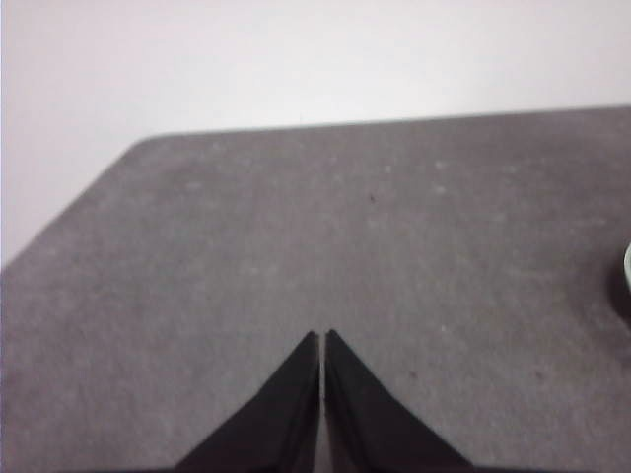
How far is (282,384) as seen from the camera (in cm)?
9.2

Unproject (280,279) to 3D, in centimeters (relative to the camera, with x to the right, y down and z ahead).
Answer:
(-3.4, 3.4, 36.4)

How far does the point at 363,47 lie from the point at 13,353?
567 millimetres

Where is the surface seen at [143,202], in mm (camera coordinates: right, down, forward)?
(-201, -39, 504)

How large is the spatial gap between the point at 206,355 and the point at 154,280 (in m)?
0.107

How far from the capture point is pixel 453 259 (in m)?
0.374

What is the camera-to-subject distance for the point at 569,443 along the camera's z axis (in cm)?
22.9

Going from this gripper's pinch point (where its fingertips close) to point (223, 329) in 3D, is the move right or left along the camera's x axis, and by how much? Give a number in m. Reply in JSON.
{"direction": "left", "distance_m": 0.071}

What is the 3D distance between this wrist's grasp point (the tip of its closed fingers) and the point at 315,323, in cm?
19.5

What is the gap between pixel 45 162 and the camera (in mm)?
721

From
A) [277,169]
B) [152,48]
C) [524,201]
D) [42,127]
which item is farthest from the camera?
[42,127]

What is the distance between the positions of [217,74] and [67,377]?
19.95 inches

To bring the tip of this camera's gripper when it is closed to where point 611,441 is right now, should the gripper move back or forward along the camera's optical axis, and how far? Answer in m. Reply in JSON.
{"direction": "forward", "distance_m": 0.105}

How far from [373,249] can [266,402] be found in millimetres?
313

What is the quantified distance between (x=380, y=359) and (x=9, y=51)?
27.33 inches

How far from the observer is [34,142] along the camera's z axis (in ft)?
2.313

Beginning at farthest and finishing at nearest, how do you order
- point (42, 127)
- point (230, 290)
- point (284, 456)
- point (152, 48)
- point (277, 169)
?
point (42, 127), point (152, 48), point (277, 169), point (230, 290), point (284, 456)

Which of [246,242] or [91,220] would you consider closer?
[246,242]

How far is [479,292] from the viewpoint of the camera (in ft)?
1.104

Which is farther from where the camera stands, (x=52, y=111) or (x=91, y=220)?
(x=52, y=111)

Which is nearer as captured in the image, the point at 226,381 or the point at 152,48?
the point at 226,381

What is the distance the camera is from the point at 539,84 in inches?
27.19

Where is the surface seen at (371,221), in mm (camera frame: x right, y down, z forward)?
(47, -16, 436)

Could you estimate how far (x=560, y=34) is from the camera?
655 millimetres

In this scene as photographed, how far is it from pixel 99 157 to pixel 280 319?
21.68 inches

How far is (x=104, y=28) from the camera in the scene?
0.634 meters

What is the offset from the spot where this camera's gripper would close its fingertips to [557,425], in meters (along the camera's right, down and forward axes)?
(0.123, 0.070, 0.115)
